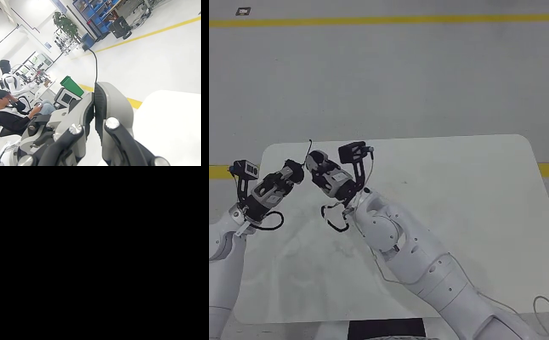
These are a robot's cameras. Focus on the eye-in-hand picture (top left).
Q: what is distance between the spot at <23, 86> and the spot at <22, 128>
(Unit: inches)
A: About 38.5in, straight-line.
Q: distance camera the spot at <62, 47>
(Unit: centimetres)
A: It's 648.6cm away.
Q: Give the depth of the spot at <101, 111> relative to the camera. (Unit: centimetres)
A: Roughly 10.3cm from the viewpoint.
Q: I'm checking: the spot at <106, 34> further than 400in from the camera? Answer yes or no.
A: No
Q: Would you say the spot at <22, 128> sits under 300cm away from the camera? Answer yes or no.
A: Yes
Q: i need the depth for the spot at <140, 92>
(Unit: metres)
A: 1.685m or so.
